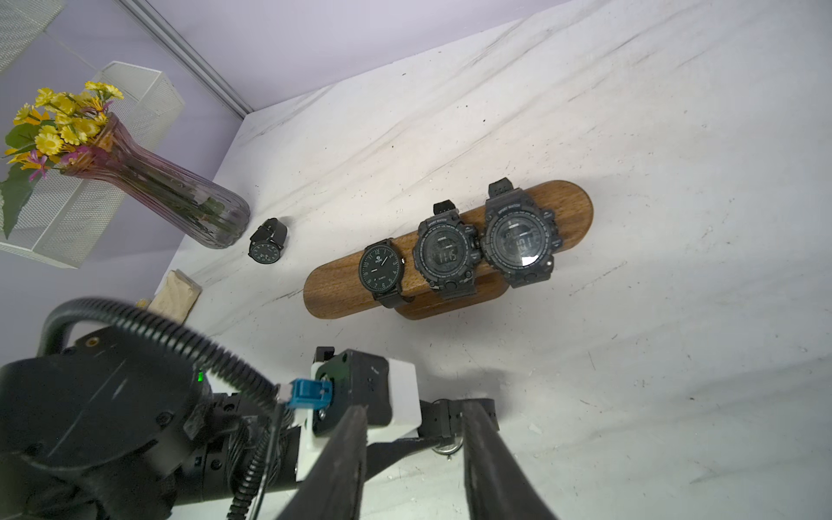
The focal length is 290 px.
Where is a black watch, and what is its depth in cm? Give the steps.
Location: (521, 241)
Edges: (485, 230), (560, 238)
Apparent span = √((560 - 485)² + (238 - 230)²) = 75 px
Physical span ≈ 5.0 cm
Distance from the camera = focal length · physical span / apparent span = 290 · 5.0 / 75 = 19.3 cm
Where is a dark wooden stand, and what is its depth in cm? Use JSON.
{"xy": [336, 297], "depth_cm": 26.8}
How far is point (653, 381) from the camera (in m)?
0.216
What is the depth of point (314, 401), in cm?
13.8
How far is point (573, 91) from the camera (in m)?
0.353
